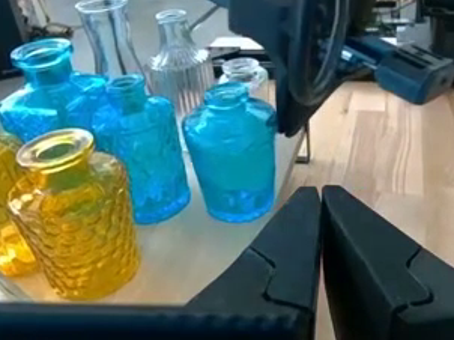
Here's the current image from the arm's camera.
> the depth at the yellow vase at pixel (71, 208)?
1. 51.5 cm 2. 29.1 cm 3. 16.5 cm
2
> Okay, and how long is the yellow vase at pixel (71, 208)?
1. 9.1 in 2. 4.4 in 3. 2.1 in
2
